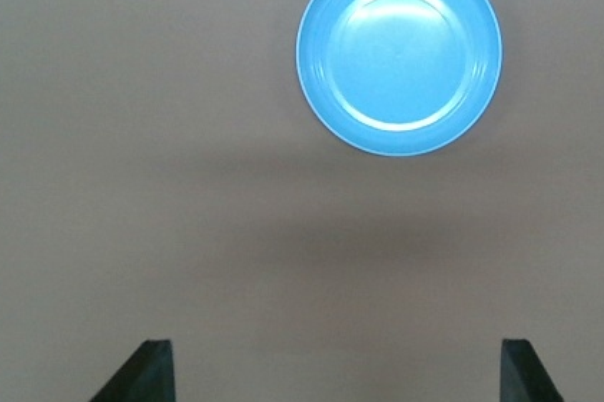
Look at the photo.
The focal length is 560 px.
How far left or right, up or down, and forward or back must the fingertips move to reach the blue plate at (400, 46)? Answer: right: 3.6 cm; up: 12.3 cm; forward: 39.8 cm
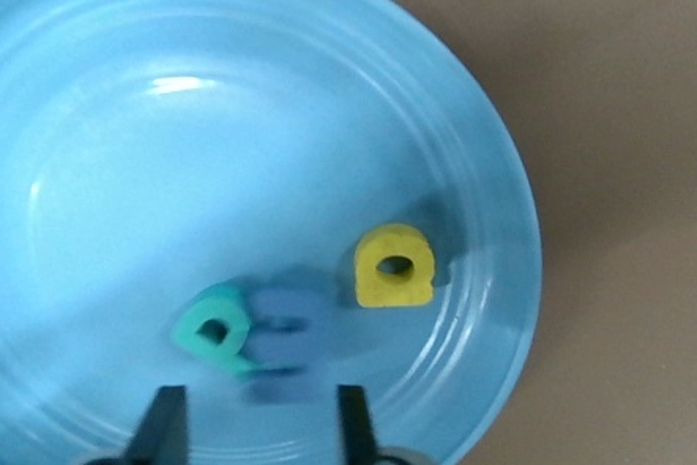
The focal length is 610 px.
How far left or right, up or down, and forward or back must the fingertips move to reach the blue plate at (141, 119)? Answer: left: 3.6 cm; up: 8.1 cm; forward: 2.1 cm
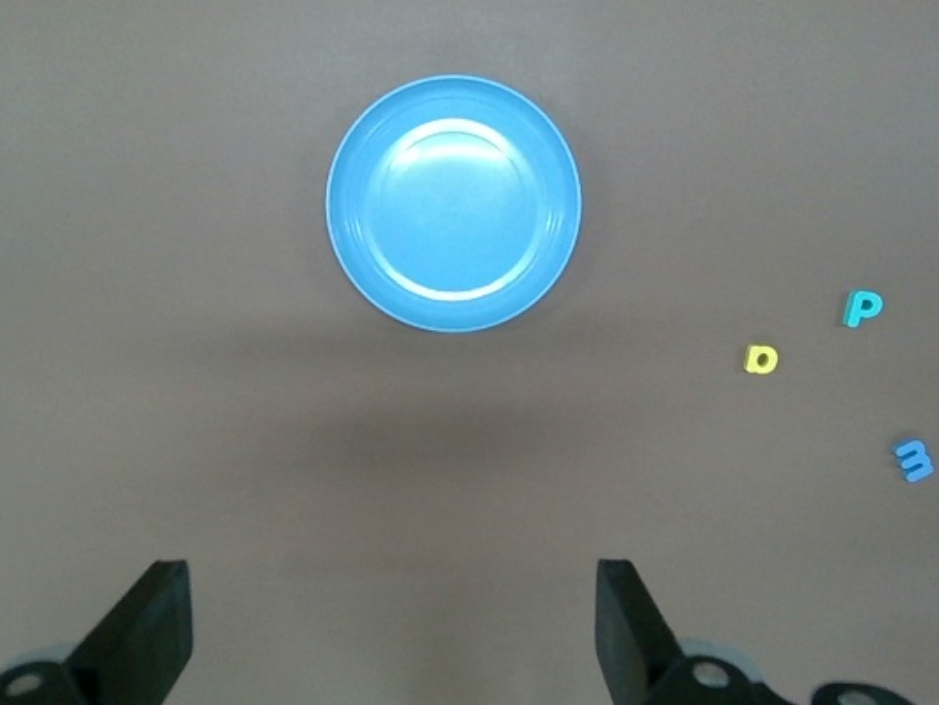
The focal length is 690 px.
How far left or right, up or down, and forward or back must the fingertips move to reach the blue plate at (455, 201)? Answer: right: 2.3 cm; up: 11.8 cm; forward: 39.8 cm
